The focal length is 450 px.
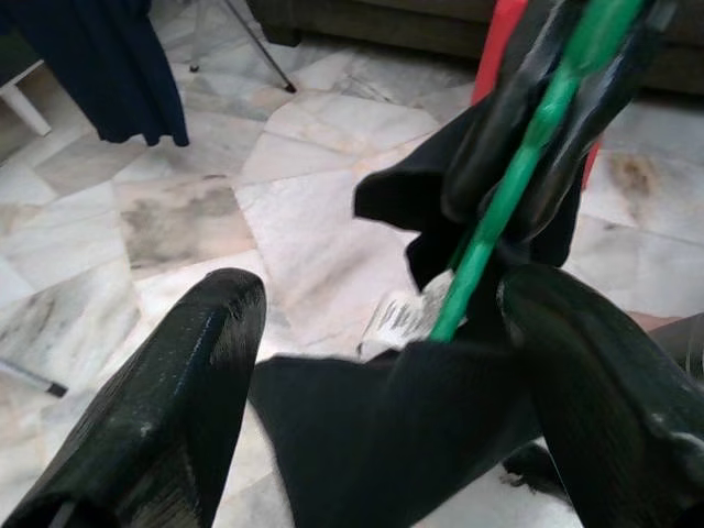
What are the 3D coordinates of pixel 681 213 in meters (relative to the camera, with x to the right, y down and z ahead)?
(0.791, -0.123, 1.088)

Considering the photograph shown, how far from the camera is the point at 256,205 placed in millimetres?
1189

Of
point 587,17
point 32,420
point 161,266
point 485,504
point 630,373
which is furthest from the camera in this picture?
point 161,266

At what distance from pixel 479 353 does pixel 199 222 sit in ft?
3.81

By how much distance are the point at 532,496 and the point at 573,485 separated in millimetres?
861

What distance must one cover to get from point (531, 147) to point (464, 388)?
0.06 m

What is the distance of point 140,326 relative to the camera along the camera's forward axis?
1010mm

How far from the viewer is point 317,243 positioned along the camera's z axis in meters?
1.11

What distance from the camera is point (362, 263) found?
1.08 m

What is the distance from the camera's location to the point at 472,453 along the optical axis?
0.325 ft

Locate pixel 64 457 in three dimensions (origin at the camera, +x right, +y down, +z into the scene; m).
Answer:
(-0.036, 0.024, 0.054)

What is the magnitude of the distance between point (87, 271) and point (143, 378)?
1.23 m

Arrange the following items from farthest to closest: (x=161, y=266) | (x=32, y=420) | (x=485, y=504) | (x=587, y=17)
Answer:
(x=161, y=266), (x=32, y=420), (x=485, y=504), (x=587, y=17)

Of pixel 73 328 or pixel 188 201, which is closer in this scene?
pixel 73 328

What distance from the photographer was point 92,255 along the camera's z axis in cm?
112.5

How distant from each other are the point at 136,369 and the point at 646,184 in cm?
134.7

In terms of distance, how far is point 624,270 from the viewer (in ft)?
3.33

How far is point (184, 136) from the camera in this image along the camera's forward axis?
1.19 meters

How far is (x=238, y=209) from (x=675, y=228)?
3.577 feet

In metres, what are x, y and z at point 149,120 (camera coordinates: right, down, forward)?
(-0.534, -0.365, 1.124)

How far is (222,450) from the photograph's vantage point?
2.89 inches

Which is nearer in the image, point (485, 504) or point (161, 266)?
point (485, 504)

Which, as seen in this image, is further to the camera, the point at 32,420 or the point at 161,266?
the point at 161,266
